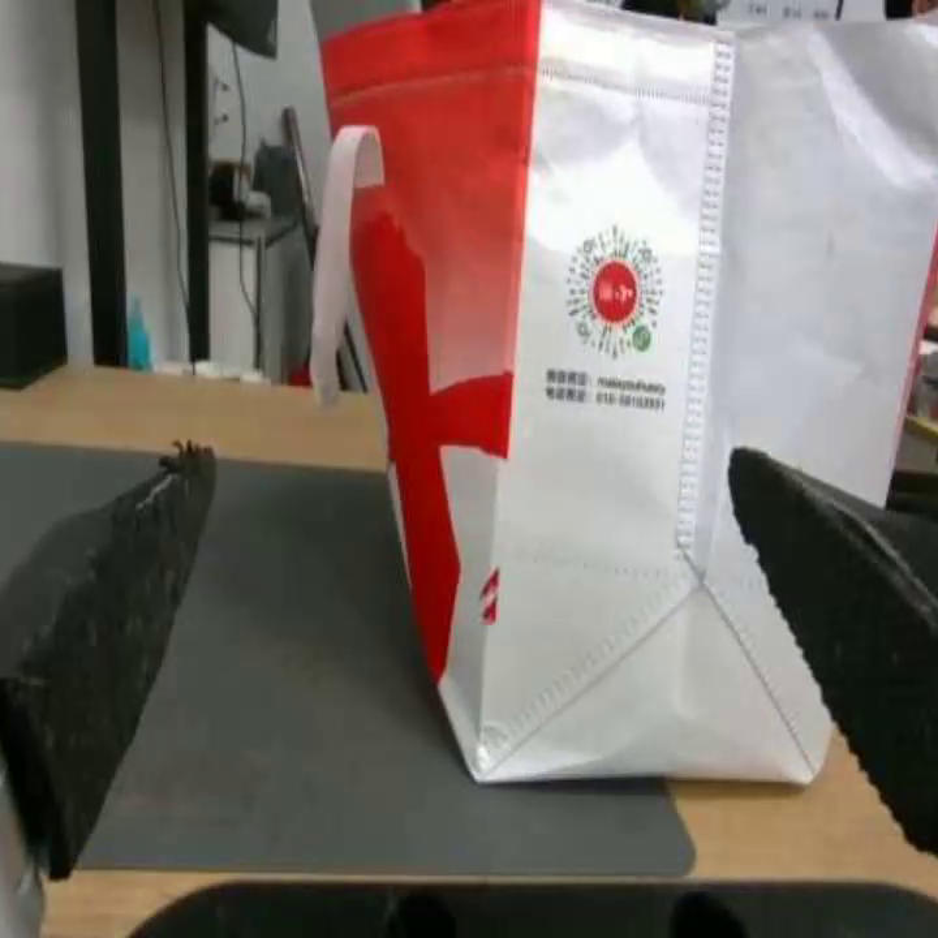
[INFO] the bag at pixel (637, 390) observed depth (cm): 30.3
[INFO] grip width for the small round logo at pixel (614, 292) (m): 0.044
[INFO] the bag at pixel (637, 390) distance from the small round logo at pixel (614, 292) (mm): 37
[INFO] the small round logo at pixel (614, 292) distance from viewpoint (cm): 29.8
